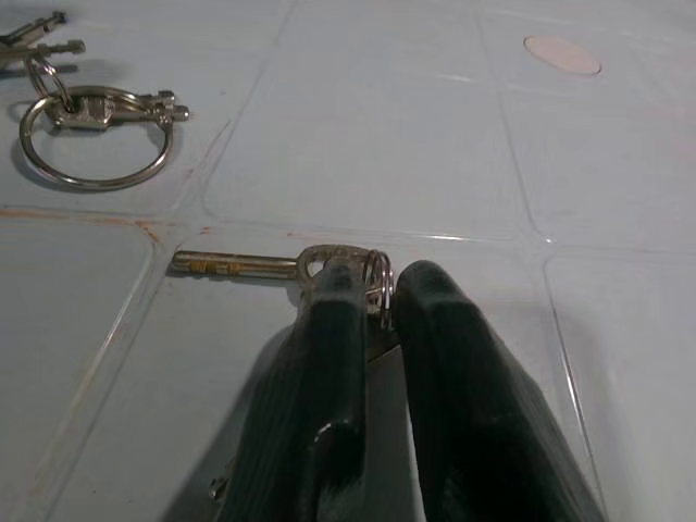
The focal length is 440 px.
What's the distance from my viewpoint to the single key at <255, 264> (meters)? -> Roughly 0.121 m.
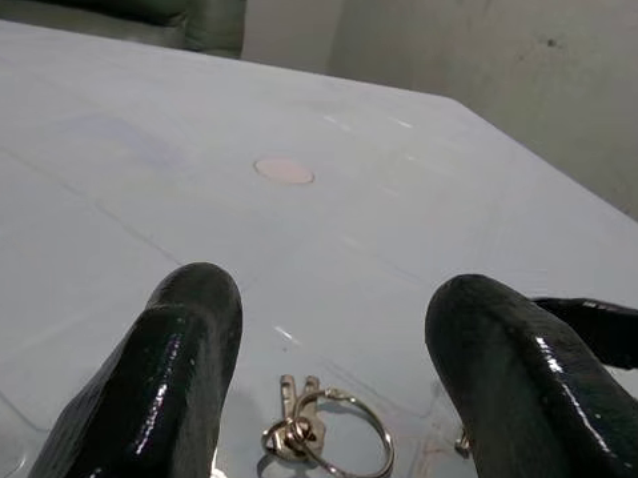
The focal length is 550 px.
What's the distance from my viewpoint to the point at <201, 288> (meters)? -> Roughly 0.093 m.
